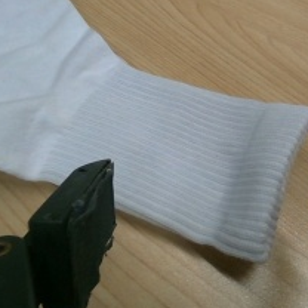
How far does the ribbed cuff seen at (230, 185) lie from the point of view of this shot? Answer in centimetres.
About 11.8 centimetres from the camera.
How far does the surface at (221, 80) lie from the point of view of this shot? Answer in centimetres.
About 17.3 centimetres from the camera.
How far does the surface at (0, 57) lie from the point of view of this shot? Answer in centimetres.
About 19.9 centimetres from the camera.
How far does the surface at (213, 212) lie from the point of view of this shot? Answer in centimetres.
About 11.2 centimetres from the camera.
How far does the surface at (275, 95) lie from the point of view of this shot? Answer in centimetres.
About 16.4 centimetres from the camera.
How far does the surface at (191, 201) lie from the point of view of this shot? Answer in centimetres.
About 12.3 centimetres from the camera.
